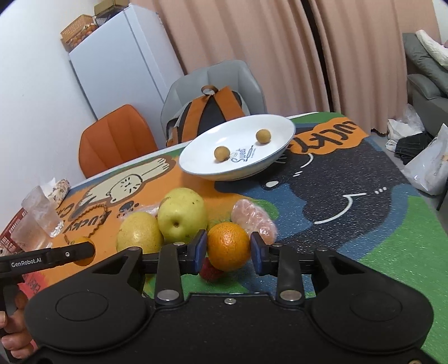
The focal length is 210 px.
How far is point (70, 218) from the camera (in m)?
0.43
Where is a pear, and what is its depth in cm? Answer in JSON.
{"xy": [140, 236], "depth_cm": 20.4}
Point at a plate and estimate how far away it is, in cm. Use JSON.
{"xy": [238, 148], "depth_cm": 38.7}
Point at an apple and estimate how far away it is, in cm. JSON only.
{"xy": [182, 215], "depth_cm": 20.7}
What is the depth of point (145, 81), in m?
0.97
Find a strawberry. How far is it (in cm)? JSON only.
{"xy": [212, 273], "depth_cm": 18.3}
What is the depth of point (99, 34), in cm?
77.5
